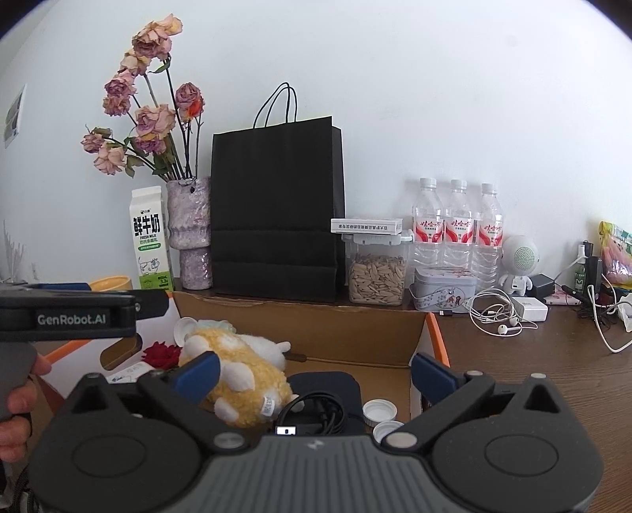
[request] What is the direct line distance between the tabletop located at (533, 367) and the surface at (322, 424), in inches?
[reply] 11.2 in.
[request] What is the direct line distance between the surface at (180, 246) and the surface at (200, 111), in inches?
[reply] 11.2 in.
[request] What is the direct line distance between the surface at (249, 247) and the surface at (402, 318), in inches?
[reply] 13.6 in.
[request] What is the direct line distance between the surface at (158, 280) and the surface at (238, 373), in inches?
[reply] 18.9 in.
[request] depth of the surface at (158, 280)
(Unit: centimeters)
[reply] 56.3 cm.
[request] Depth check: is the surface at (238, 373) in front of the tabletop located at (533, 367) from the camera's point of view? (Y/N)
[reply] Y.
